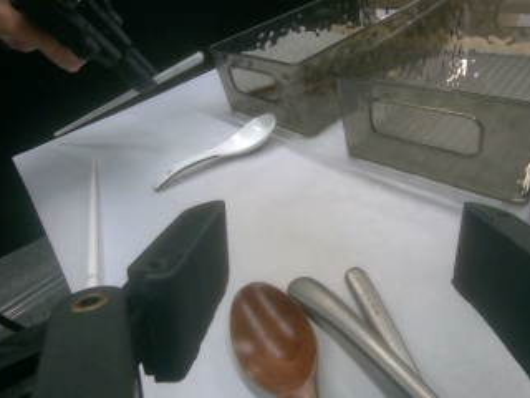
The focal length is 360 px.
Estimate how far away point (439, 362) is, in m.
0.177
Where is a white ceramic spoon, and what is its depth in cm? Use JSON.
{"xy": [224, 150], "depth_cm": 35.9}
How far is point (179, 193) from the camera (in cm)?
33.1
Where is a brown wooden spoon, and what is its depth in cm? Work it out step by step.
Pixel: (274, 340)
Edge pixels: (231, 339), (315, 339)
Span in pixels = 315 - 231 = 84 px
Physical span ~ 4.4 cm
Depth = focal length * physical span / span in pixels = 360 * 4.4 / 84 = 18.9 cm
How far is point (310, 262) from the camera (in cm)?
24.1
